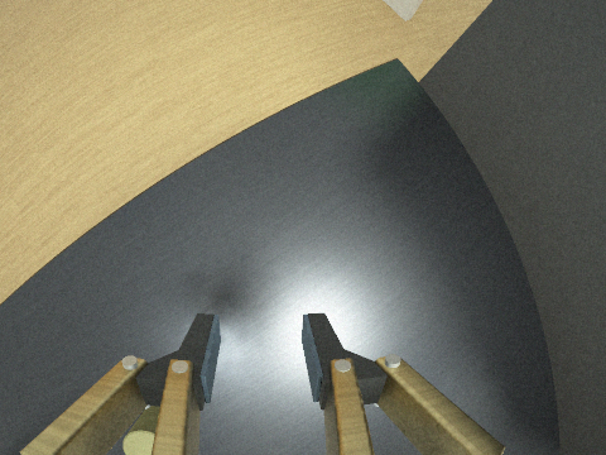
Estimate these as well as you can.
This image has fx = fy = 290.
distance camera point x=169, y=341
6.3 inches

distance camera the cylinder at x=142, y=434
4.5 inches

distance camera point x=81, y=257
6.1 inches

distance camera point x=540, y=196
12.6 inches

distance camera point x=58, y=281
5.8 inches

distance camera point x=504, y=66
10.5 inches

